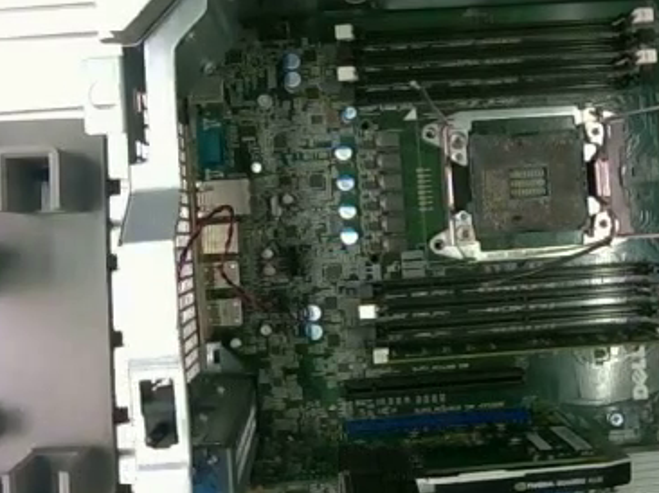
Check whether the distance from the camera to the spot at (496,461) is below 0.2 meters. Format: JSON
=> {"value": false}
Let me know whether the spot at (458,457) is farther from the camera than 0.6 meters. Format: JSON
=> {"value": false}
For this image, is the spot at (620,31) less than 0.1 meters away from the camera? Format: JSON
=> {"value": false}
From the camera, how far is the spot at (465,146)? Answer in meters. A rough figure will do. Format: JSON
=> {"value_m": 0.36}
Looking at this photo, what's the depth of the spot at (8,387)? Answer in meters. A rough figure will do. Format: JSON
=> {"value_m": 0.37}
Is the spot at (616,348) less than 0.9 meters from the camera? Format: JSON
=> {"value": true}
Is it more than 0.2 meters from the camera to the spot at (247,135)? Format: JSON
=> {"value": true}
